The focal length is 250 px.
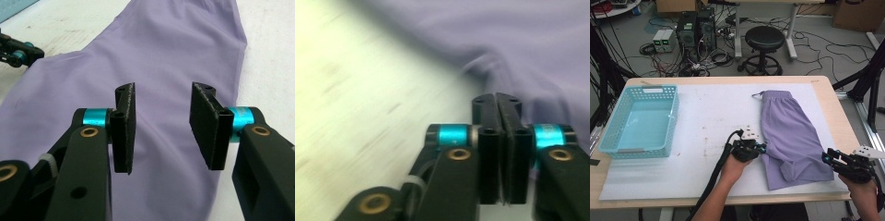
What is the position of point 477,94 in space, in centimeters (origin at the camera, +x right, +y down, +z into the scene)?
(2.0, -0.9, 14.2)

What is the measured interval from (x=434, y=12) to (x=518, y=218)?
14.1cm

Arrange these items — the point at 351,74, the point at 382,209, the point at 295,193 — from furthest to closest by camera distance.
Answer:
the point at 351,74 > the point at 295,193 > the point at 382,209

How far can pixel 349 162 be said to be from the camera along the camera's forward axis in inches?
4.69

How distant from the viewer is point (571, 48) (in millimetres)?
173

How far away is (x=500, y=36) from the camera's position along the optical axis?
172 millimetres

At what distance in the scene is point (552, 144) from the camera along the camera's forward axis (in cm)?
8.0

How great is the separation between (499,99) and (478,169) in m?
0.048

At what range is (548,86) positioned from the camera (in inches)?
5.74

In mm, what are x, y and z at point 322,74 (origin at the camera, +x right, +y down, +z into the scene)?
(-65, -20, 146)

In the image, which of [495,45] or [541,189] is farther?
[495,45]

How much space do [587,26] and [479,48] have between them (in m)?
0.099

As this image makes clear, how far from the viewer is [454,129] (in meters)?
0.089

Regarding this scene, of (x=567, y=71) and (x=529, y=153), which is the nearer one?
(x=529, y=153)

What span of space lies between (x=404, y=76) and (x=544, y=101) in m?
0.081

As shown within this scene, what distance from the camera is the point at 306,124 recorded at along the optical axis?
129mm

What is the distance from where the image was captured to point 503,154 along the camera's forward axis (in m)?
0.081

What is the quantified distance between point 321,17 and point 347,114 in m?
0.078

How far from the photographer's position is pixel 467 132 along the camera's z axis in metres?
0.087

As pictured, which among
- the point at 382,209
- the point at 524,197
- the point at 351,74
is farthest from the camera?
the point at 351,74

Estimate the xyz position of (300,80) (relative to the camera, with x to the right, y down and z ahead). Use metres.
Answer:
(-0.075, -0.016, 0.143)

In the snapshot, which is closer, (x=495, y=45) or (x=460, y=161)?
(x=460, y=161)

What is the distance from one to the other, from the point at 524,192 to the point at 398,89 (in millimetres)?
90
